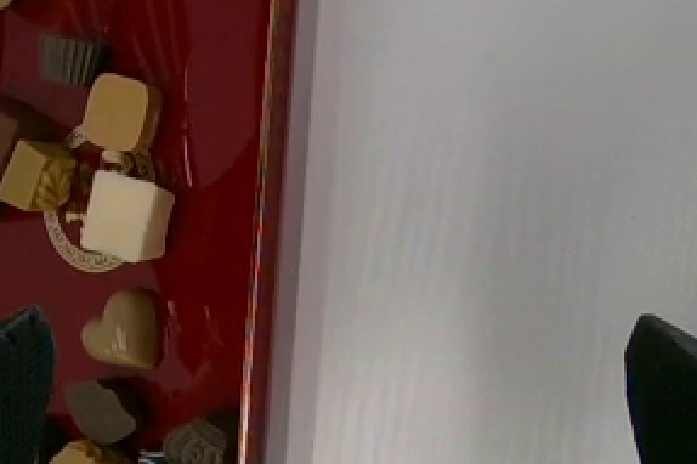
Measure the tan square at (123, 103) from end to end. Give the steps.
Real size ≈ 2.5 cm
Edges: (113, 148), (130, 78)
Size in the image = √((130 - 113)² + (148 - 78)²) = 72 px
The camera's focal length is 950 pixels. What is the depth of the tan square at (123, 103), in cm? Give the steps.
Distance = focal length · real size / size in the image = 950 · 2.5 / 72 = 33.0 cm
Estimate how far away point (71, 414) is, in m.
0.340
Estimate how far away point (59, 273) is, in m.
0.352
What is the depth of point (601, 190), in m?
0.256
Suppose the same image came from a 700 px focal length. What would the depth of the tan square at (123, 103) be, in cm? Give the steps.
Distance = focal length · real size / size in the image = 700 · 2.5 / 72 = 24.3 cm
